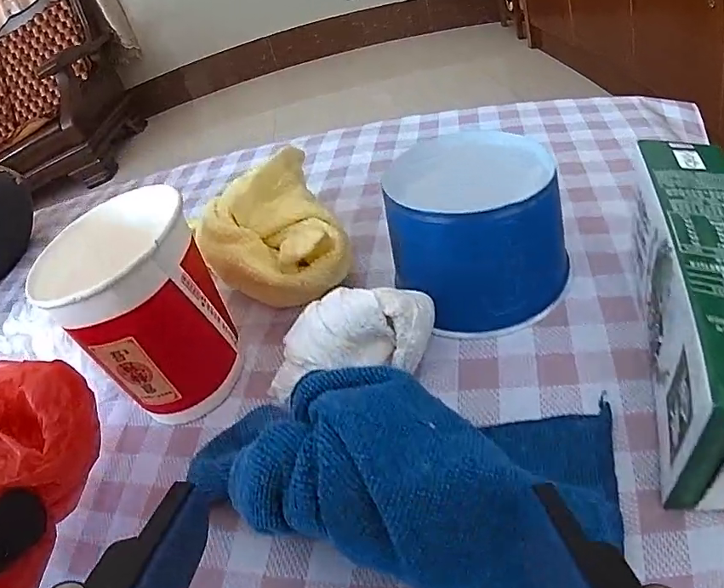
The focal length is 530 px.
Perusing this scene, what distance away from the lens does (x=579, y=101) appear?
34.2 centimetres

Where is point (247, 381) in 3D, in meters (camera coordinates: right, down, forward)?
(-0.048, 0.036, 0.214)

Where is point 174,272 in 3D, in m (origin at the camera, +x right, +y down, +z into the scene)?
(-0.063, -0.008, 0.169)

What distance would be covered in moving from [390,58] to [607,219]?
213.3cm

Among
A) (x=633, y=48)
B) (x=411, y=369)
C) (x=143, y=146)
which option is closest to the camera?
(x=411, y=369)

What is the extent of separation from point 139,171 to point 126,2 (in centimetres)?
99.5

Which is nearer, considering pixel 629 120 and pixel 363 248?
pixel 363 248

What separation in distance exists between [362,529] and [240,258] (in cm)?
13.5

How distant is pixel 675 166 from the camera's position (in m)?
0.163

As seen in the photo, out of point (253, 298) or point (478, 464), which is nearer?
point (478, 464)

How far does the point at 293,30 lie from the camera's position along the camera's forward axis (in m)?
2.263

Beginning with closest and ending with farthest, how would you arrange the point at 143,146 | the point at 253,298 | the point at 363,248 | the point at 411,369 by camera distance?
the point at 411,369
the point at 253,298
the point at 363,248
the point at 143,146

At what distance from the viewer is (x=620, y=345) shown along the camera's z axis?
178 millimetres

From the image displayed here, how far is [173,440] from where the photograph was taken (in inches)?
7.86

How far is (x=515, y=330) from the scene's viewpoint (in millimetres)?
197

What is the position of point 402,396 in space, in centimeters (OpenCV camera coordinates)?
(1.1, 2.7, 13.8)

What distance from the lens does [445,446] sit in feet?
0.411

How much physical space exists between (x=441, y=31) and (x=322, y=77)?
693 millimetres

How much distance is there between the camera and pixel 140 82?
233.3cm

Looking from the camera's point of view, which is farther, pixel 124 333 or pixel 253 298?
pixel 253 298

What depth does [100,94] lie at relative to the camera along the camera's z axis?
1979mm

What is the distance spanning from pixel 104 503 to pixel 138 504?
18mm

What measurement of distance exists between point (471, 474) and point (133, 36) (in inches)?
105.76
